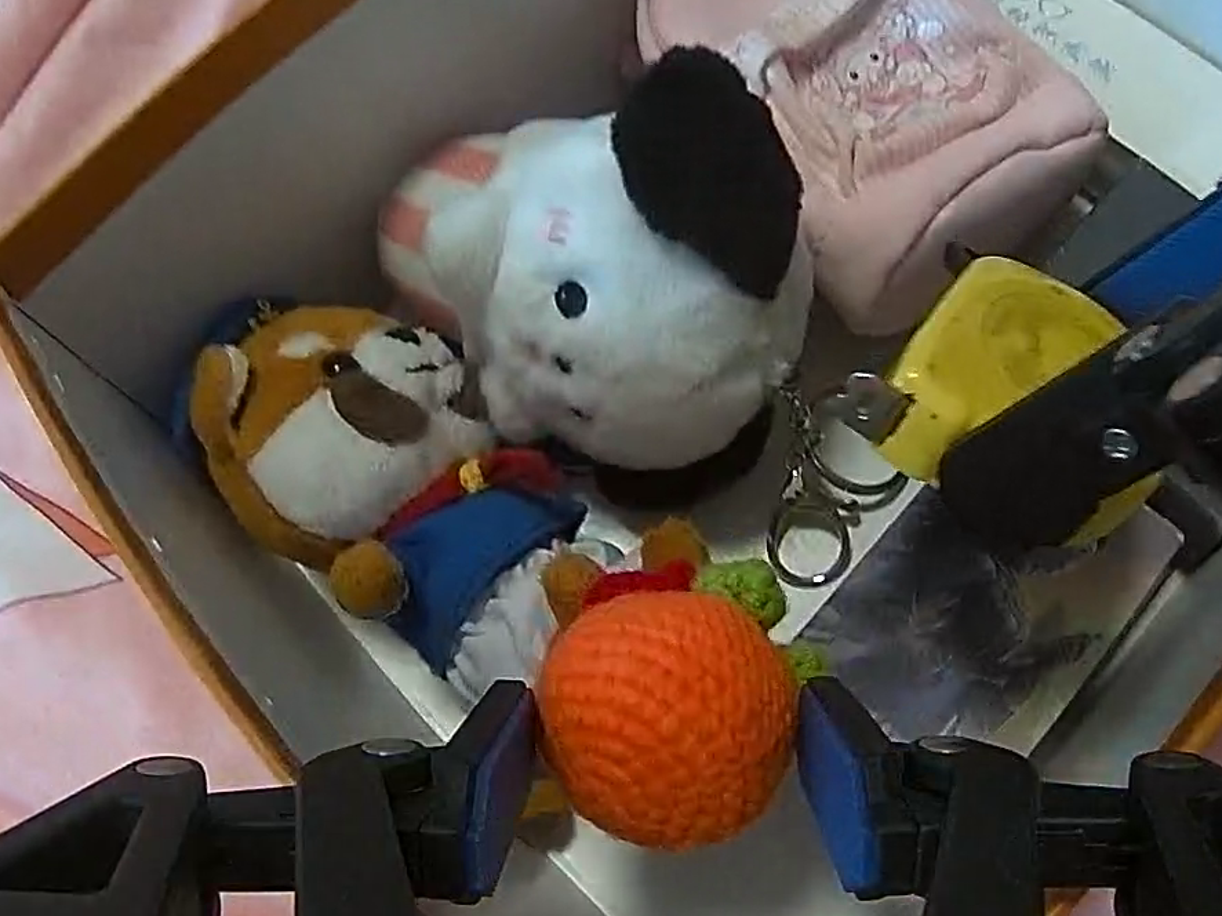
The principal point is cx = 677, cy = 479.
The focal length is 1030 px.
Hey, could you tell me where the orange crocheted ball sits relative to the gripper camera? Give me x, y, z in millimeters, with the axes defined as x right, y down, z forward.
Answer: (-1, 29, 122)
